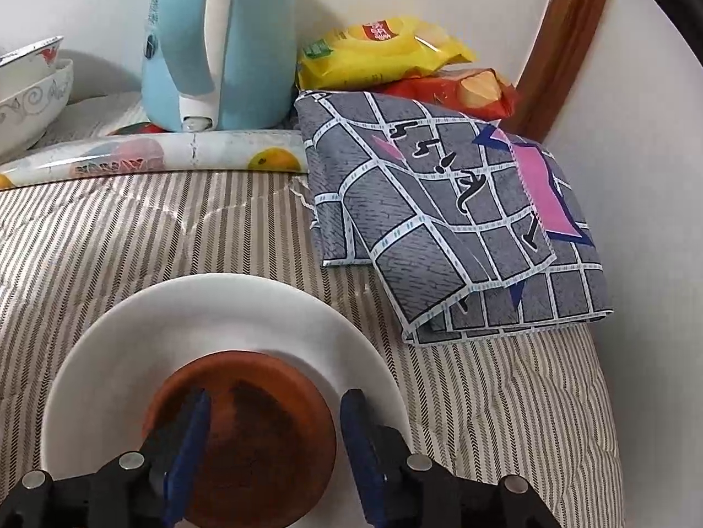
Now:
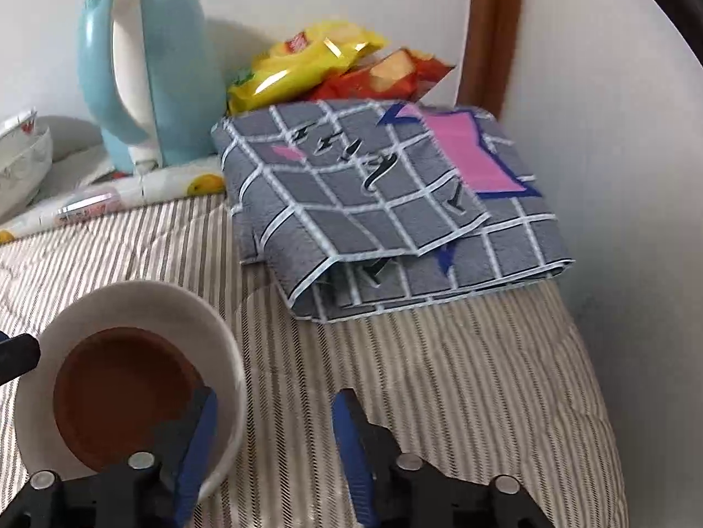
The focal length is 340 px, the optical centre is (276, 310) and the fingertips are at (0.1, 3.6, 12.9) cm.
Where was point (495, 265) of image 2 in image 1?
[553, 305]
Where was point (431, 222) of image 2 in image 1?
[513, 254]
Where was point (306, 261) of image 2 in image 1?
[439, 284]
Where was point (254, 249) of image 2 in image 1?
[343, 250]
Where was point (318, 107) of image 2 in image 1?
[416, 107]
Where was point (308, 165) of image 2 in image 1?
[409, 168]
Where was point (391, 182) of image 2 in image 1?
[480, 205]
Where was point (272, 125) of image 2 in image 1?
[369, 113]
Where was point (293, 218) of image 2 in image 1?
[423, 230]
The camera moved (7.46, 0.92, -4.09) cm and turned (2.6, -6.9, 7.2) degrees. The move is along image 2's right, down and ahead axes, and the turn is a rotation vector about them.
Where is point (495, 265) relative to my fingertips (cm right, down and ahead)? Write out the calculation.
In image 1: (553, 305)
Lens distortion: too large to triangulate
Estimated depth ≈ 21.4 cm
Right of the camera ≈ 16.4 cm
Down from the camera ≈ -3.3 cm
From the fingertips = (right, down, depth) − fingertips = (16.4, -3.3, 21.4) − (0.1, 3.6, 12.9) = (16.3, -6.9, 8.5) cm
Between the fingers? no
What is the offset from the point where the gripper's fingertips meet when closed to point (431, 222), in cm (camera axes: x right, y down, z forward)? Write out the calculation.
In image 1: (513, 254)
Lens distortion: too large to triangulate
Estimated depth ≈ 21.9 cm
Right of the camera ≈ 11.1 cm
Down from the camera ≈ -6.3 cm
From the fingertips = (right, down, depth) − fingertips = (11.1, -6.3, 21.9) − (0.1, 3.6, 12.9) = (11.0, -9.9, 9.0) cm
Between the fingers? no
